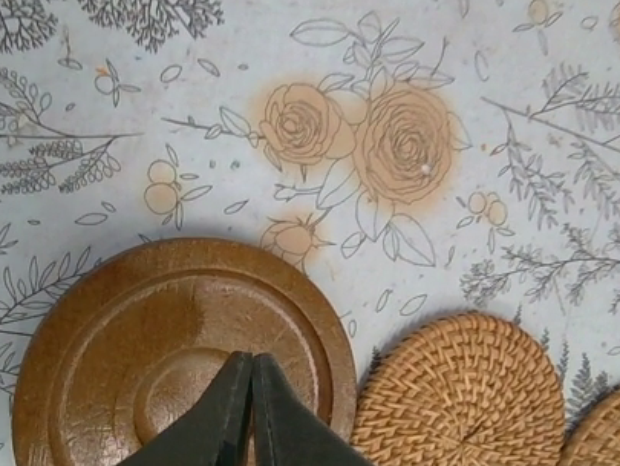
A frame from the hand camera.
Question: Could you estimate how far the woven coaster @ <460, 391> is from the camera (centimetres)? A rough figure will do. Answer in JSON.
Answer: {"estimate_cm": 22}

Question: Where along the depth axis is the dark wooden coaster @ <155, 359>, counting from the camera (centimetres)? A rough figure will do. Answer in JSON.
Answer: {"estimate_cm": 17}

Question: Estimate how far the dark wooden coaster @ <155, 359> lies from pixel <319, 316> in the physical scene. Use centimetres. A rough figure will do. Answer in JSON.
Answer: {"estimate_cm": 5}

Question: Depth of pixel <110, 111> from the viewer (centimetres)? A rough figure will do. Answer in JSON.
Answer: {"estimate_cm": 18}

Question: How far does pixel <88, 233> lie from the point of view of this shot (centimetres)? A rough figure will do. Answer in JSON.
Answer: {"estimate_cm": 17}

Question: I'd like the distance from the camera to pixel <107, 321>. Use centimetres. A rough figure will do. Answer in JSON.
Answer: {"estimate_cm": 17}

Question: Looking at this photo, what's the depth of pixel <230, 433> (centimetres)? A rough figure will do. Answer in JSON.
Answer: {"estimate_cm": 9}

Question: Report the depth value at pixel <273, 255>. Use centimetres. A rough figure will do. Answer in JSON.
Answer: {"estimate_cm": 19}

